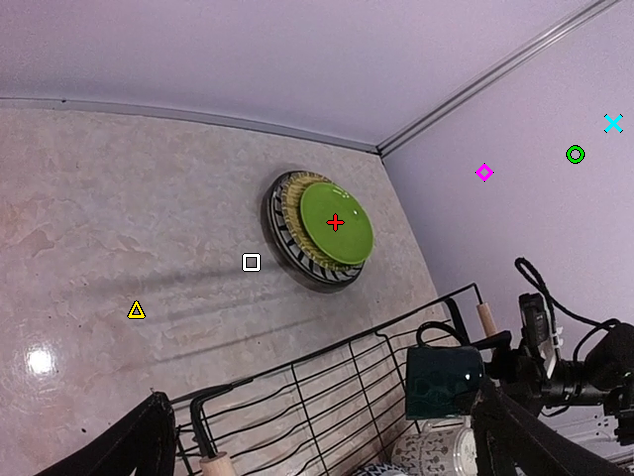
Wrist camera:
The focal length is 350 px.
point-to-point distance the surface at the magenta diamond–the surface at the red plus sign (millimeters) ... 457
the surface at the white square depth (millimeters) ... 484
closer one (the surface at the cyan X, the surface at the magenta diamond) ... surface at the cyan X
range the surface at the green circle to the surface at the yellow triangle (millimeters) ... 867
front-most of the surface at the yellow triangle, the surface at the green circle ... surface at the yellow triangle
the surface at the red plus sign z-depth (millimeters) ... 569
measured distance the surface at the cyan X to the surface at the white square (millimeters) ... 801
